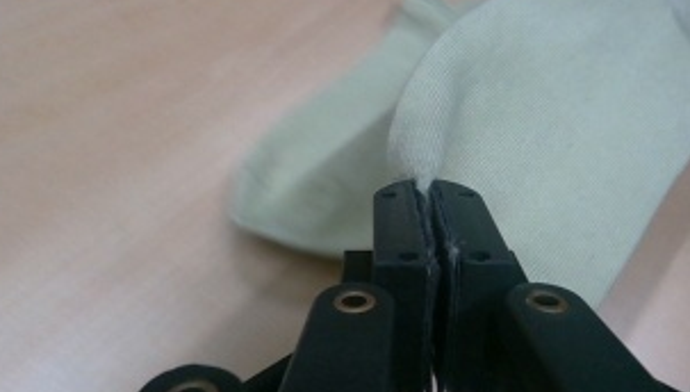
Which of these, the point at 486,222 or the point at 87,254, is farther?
the point at 87,254

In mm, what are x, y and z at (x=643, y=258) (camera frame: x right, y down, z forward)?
(124, 26, 196)

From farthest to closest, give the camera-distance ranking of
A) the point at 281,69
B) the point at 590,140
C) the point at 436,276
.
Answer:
the point at 281,69 → the point at 590,140 → the point at 436,276

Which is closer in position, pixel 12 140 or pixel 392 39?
pixel 12 140

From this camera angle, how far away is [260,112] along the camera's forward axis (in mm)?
218

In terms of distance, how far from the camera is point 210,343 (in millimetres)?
165

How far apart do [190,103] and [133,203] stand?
5.2 cm

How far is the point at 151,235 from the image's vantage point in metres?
0.183

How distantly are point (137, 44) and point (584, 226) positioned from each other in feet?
0.669

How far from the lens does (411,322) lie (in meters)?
0.080

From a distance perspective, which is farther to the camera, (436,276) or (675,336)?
(675,336)

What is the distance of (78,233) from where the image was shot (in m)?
0.182

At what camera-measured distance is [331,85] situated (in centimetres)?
23.1

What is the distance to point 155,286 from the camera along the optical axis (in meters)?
0.174

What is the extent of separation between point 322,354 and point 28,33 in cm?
23.5

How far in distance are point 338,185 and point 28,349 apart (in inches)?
4.64

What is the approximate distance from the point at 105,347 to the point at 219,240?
0.165 ft

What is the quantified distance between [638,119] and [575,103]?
22 mm

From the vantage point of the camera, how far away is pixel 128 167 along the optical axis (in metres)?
0.198

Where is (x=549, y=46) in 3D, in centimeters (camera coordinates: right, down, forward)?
(6.5, -4.7, 15.3)

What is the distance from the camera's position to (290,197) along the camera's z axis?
19.7 cm

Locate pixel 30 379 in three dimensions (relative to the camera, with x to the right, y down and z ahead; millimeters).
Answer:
(-96, 56, 155)

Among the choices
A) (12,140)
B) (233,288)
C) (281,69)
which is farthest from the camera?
(281,69)
